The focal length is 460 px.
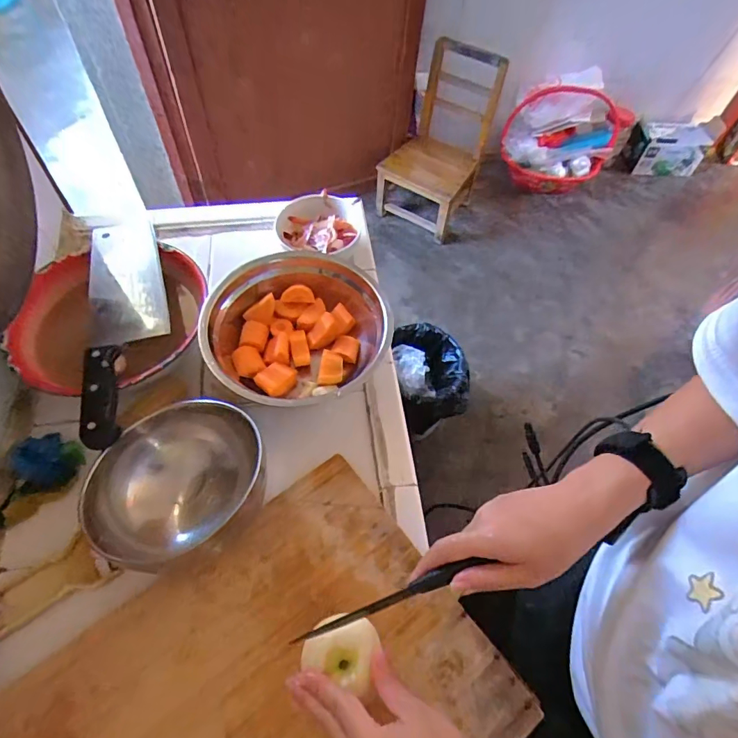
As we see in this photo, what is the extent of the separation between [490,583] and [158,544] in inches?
10.48

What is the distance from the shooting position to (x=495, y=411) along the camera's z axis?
1.384 metres

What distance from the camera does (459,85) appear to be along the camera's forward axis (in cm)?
155.7

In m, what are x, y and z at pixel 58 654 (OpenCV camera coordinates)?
(-0.262, 0.241, 0.389)

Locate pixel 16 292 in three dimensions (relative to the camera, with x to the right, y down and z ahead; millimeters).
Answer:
(-325, -70, 425)

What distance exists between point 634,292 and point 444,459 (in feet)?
2.860

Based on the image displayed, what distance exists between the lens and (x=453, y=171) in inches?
66.44

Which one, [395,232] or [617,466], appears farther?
[395,232]

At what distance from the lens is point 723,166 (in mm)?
2126

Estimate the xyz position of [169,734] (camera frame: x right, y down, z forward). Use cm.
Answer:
(-15.5, 28.5, 35.9)

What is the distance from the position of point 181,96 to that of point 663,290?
1632mm

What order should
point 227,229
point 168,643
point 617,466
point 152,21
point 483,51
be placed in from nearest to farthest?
point 617,466, point 168,643, point 227,229, point 152,21, point 483,51

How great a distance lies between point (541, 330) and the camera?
1.586 meters

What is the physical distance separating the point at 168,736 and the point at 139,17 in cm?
146.1

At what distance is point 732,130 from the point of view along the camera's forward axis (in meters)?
2.042

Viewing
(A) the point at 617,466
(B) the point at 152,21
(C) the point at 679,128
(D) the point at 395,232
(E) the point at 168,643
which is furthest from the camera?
(C) the point at 679,128

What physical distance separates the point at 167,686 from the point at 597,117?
2249mm

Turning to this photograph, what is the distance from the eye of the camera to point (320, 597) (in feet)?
1.335

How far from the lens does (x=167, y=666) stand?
0.381 meters

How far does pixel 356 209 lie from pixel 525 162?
1474 mm

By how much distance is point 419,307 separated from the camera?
5.191 ft

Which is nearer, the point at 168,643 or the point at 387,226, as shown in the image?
the point at 168,643

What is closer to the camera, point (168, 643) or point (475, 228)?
point (168, 643)
